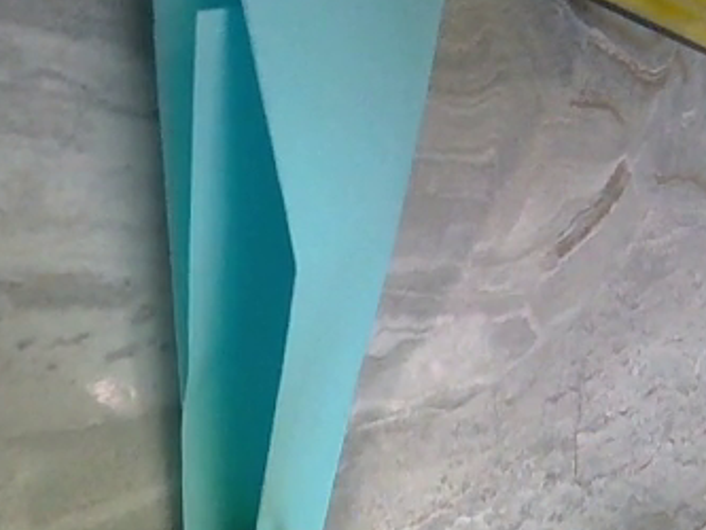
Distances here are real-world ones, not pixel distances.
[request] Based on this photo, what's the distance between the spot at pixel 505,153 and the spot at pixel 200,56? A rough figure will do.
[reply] My estimate is 6 centimeters.
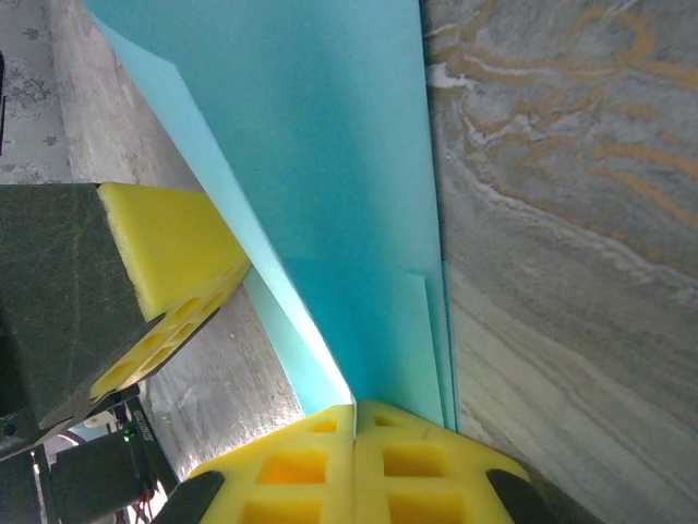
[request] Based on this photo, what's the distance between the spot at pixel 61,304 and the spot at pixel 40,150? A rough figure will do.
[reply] My estimate is 53 centimeters.
